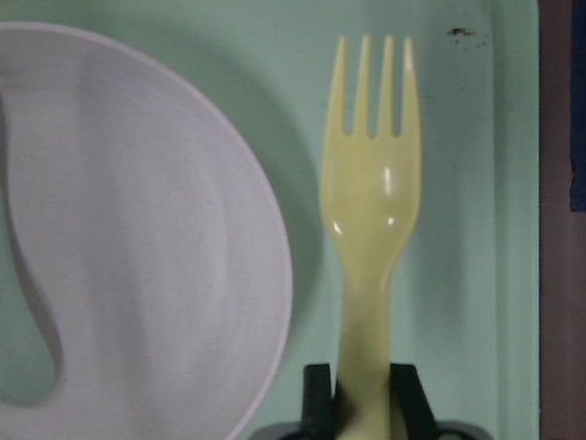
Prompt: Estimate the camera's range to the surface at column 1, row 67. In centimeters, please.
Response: 21.9

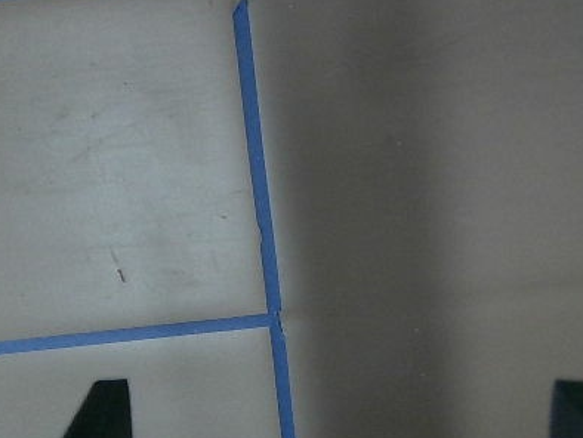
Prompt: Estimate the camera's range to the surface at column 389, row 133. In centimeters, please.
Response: 45.2

